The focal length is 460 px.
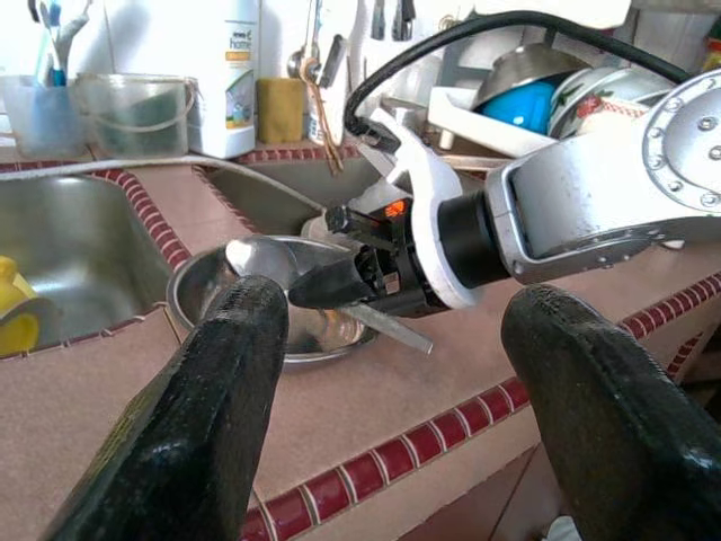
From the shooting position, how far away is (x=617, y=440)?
0.063 meters

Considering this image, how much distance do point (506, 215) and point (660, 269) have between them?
0.368 metres

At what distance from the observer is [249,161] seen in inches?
24.87

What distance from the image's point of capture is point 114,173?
516 millimetres

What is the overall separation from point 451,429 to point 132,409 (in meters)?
0.216

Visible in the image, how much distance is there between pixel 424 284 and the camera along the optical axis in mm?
232

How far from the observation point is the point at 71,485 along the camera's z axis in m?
0.194

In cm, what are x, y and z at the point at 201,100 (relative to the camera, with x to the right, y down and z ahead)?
(-20.2, -20.7, 56.6)

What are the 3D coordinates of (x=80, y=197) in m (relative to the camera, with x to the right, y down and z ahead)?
(-0.321, -0.078, 0.515)

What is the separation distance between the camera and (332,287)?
0.269 metres

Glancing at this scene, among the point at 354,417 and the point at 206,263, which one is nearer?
the point at 354,417

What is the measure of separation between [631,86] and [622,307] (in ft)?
1.354

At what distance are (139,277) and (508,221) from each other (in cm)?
41.1

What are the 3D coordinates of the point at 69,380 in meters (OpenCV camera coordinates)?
(-0.158, 0.061, 0.243)

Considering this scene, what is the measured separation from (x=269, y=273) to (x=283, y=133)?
1.412 ft

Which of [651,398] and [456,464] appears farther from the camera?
[456,464]

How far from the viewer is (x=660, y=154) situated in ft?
0.568

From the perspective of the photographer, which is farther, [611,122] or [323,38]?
[323,38]

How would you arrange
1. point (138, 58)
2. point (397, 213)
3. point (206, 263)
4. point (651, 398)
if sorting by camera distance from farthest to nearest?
1. point (138, 58)
2. point (206, 263)
3. point (397, 213)
4. point (651, 398)

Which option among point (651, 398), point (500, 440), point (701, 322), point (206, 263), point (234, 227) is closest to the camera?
point (651, 398)

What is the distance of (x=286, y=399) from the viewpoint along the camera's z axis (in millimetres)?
251

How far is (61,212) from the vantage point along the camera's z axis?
516 millimetres

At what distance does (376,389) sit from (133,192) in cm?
36.4
